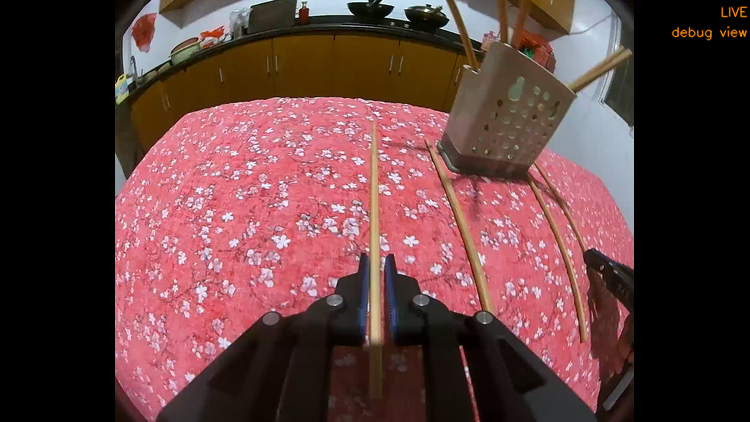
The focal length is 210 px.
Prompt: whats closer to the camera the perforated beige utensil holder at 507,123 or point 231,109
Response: The perforated beige utensil holder at 507,123.

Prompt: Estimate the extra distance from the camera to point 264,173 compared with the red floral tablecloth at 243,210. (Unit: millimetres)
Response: 28 millimetres.

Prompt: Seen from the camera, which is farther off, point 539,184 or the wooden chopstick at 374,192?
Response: Point 539,184.

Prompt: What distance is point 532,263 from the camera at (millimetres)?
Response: 140 millimetres.

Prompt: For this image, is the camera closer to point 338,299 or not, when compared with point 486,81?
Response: Yes.

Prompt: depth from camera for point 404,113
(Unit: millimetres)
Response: 274 millimetres.

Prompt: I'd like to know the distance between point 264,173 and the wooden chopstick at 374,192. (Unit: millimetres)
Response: 103 millimetres.

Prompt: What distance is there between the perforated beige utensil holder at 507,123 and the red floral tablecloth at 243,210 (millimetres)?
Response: 247 millimetres.

